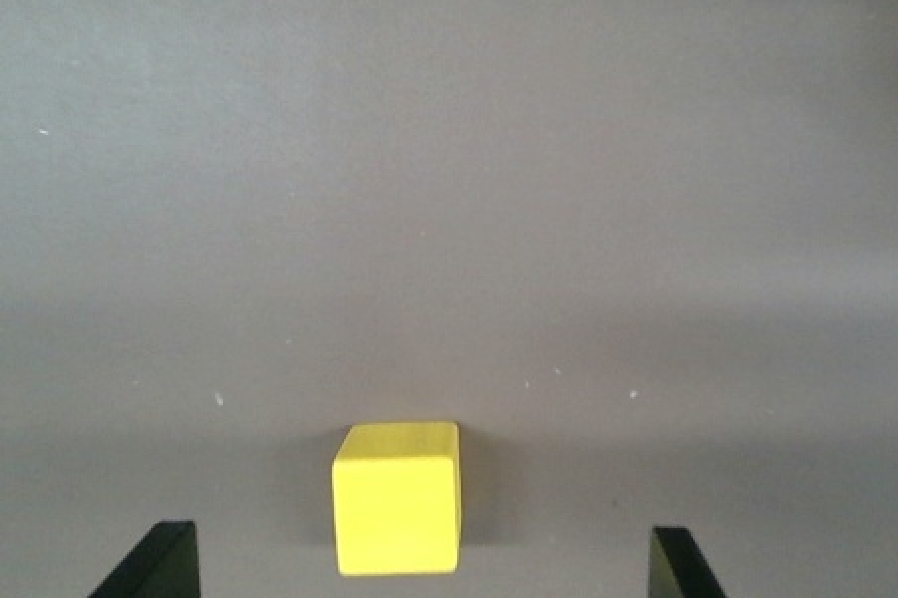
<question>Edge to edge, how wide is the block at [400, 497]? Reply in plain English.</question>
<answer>The breadth of the block at [400, 497] is about 2.1 in.</answer>
